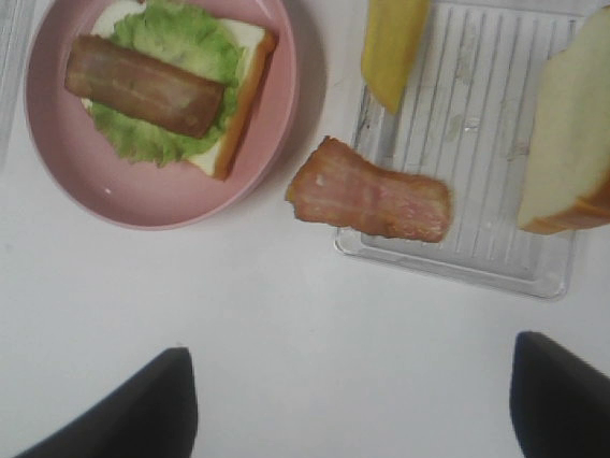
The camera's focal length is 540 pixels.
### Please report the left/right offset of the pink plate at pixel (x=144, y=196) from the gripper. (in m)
0.138 left

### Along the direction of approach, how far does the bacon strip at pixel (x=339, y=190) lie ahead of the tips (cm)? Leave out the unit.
18.5

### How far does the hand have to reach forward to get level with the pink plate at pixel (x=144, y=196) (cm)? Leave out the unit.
27.4

